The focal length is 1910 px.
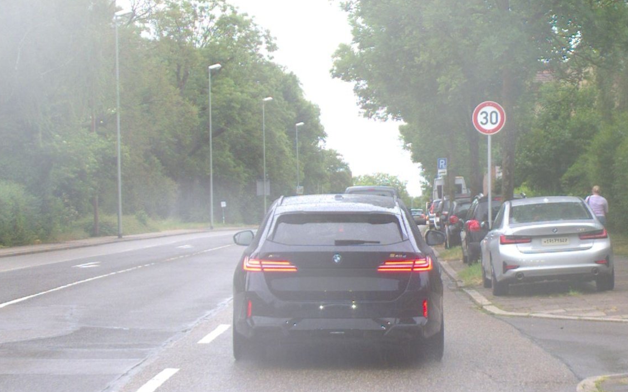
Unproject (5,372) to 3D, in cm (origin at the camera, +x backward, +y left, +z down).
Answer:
(-1501, 243, 138)

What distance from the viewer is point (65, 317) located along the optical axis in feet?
71.9

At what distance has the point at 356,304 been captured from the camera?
52.2 feet

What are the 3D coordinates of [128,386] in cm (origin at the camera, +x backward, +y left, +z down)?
(-1424, 138, 141)

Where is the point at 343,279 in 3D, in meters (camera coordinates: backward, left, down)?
(-15.92, -0.25, 0.69)

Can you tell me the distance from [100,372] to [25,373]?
32.8 inches

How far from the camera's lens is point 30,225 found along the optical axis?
7073 centimetres

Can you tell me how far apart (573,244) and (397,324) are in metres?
12.2

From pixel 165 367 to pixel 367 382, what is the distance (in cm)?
170

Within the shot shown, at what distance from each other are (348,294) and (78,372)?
2.34m

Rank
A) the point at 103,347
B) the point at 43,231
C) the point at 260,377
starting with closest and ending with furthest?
1. the point at 260,377
2. the point at 103,347
3. the point at 43,231

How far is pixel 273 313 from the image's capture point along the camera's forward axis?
16.0m

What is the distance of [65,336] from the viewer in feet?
63.2

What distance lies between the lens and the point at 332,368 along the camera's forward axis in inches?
628

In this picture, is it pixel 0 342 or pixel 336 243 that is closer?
pixel 336 243

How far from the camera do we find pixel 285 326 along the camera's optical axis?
16.0 m

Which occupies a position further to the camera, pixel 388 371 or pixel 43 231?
pixel 43 231

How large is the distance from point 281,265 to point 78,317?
657 centimetres

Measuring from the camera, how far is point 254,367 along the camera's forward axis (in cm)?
1588

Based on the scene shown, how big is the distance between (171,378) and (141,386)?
21.2 inches

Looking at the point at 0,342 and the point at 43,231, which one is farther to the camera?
the point at 43,231

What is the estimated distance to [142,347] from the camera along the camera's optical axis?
1798cm

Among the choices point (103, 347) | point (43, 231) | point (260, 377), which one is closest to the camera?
point (260, 377)
